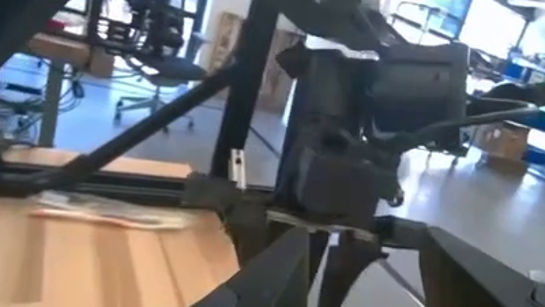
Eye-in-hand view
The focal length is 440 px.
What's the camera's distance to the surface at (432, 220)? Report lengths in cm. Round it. 323 centimeters
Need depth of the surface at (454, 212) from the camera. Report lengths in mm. 3553 millimeters
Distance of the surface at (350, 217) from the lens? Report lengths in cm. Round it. 30 centimeters
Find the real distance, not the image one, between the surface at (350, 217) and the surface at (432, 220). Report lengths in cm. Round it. 319 centimeters
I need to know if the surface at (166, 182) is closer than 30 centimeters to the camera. No
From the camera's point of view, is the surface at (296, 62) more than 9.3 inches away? Yes
